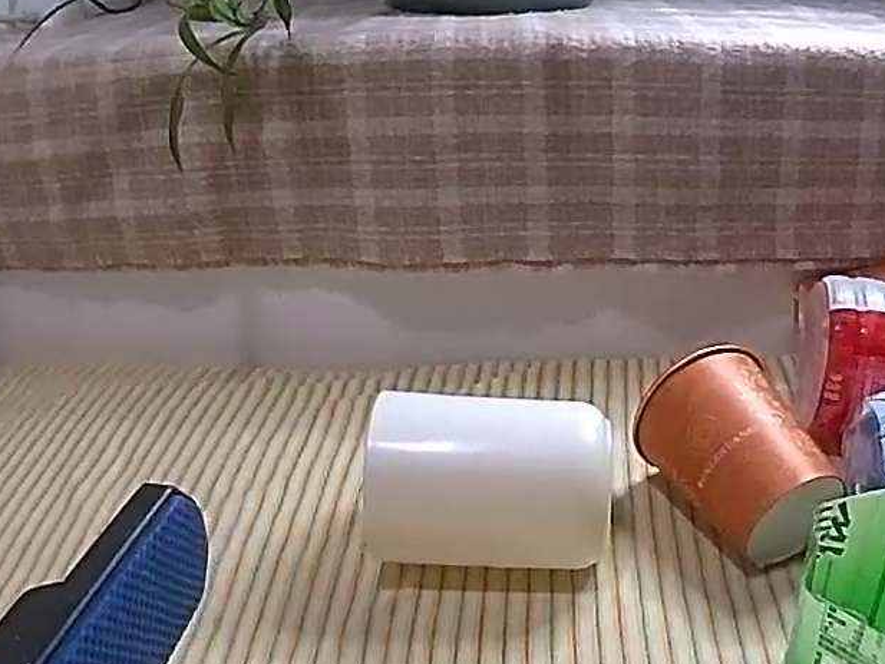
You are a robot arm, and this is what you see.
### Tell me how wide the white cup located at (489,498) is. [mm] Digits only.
97

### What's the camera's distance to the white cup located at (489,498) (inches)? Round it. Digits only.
13

